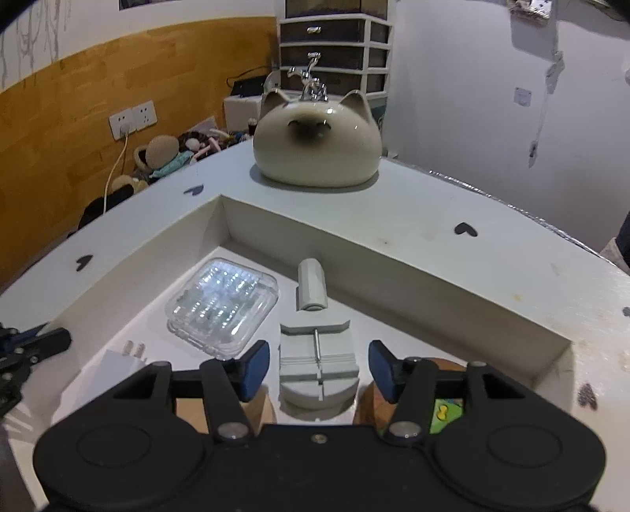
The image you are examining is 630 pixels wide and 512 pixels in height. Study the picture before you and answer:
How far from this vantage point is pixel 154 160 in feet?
2.47

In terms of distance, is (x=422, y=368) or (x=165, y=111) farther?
(x=165, y=111)

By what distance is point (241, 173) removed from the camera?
404 millimetres

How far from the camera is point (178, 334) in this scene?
0.676 ft

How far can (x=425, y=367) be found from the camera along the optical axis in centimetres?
8.4

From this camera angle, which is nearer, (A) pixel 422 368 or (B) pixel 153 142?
(A) pixel 422 368

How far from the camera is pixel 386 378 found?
0.317 feet

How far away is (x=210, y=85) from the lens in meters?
0.91

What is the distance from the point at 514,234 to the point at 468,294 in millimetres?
203

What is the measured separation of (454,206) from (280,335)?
27.4cm

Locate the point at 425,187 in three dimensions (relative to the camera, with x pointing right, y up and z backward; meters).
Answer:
(0.142, 0.118, -0.375)

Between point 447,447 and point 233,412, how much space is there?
4.8 centimetres

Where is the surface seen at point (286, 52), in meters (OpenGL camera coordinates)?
(-0.122, 0.762, -0.799)

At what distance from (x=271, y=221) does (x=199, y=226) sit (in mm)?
71

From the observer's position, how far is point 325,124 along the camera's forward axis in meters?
0.31

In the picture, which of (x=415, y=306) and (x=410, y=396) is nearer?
(x=410, y=396)

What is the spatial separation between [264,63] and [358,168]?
1078 millimetres

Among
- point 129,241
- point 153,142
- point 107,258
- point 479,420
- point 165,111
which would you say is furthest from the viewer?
point 165,111

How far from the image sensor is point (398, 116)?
37.27 inches

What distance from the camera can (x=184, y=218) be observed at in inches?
9.24

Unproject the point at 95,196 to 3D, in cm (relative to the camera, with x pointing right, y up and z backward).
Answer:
(-76.3, 25.7, -74.5)

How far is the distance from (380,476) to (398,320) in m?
0.18

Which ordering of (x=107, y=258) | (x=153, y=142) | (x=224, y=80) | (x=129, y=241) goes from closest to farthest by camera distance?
(x=107, y=258), (x=129, y=241), (x=153, y=142), (x=224, y=80)
